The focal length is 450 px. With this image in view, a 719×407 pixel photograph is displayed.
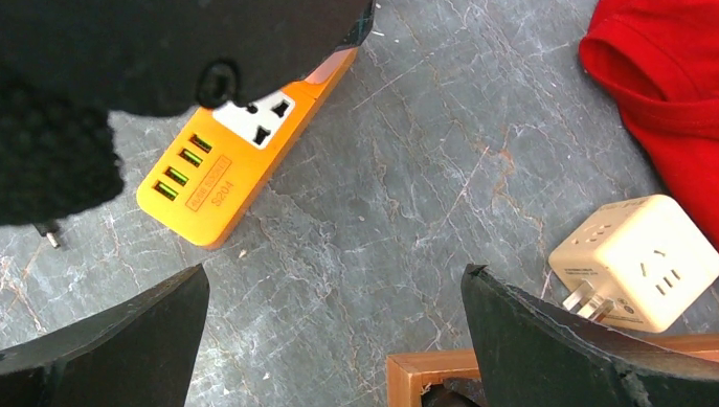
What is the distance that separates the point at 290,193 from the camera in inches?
10.78

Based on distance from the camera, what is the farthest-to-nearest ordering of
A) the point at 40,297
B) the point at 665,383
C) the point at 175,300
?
the point at 40,297 > the point at 175,300 > the point at 665,383

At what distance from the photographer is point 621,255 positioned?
9.60 inches

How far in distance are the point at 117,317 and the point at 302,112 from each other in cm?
17.3

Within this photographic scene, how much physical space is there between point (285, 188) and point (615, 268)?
0.617ft

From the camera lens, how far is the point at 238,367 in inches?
9.98

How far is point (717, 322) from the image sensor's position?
0.312 metres

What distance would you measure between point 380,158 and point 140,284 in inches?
6.33

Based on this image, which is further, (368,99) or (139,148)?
(368,99)

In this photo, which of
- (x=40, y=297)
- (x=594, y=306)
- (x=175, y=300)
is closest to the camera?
(x=175, y=300)

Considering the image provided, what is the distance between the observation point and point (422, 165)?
0.955 ft

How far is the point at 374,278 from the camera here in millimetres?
275

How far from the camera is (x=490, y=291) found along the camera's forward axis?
0.123 m

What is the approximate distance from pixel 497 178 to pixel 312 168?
4.74 inches

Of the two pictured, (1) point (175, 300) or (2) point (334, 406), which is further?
(2) point (334, 406)

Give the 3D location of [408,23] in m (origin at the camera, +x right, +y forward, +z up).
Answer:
(0.032, 0.304, 0.118)

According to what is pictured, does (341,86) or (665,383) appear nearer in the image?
(665,383)

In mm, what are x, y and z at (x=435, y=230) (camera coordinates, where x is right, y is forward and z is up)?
(48, 286, -17)

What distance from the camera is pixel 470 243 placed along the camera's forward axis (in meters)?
0.289

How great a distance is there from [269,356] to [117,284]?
9.6 centimetres

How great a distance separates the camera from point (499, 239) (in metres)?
0.293

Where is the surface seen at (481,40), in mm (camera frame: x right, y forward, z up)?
(82, 312, 109)

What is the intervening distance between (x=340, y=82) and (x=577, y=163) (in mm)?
167
